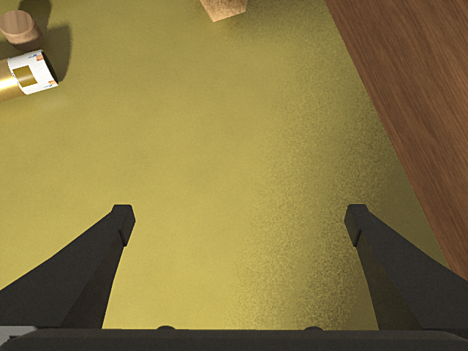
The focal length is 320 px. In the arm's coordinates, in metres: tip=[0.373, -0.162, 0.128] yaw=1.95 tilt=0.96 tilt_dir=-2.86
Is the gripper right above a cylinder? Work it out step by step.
Cylinder: at (21, 30)
Where the gripper would land if lowered straight down: (214, 245)
Offset right in the image ≈ -0.186 m
Offset up in the image ≈ 0.192 m
Image right, in the arm's axes = (cos(yaw), sin(yaw)) = (cos(1.95), sin(1.95)) = (-0.370, 0.929)
Image up, in the arm's axes = (-sin(yaw), cos(yaw)) = (-0.929, -0.370)
Move = offset right × image right + offset up × image up = -0.186 × (-0.370, 0.929) + 0.192 × (-0.929, -0.370) = (-0.110, -0.244) m
Goal = tip + move = (0.373, -0.162) + (-0.110, -0.244) = (0.263, -0.406) m
Distance to move = √((-0.110)² + (-0.244)²) = 0.268 m
Lined up (within 0.02 m)? 0.268 ≥ 0.02, so no
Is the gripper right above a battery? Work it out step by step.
Battery: at (26, 75)
Where the gripper would land if lowered straight down: (214, 245)
Offset right in the image ≈ -0.170 m
Offset up in the image ≈ 0.140 m
Image right, in the arm's axes = (cos(yaw), sin(yaw)) = (cos(1.95), sin(1.95)) = (-0.370, 0.929)
Image up, in the arm's axes = (-sin(yaw), cos(yaw)) = (-0.929, -0.370)
Move = offset right × image right + offset up × image up = -0.170 × (-0.370, 0.929) + 0.140 × (-0.929, -0.370) = (-0.067, -0.210) m
Goal = tip + move = (0.373, -0.162) + (-0.067, -0.210) = (0.306, -0.372) m
Distance to move = √((-0.067)² + (-0.210)²) = 0.220 m
Lined up (within 0.02 m)? 0.220 ≥ 0.02, so no
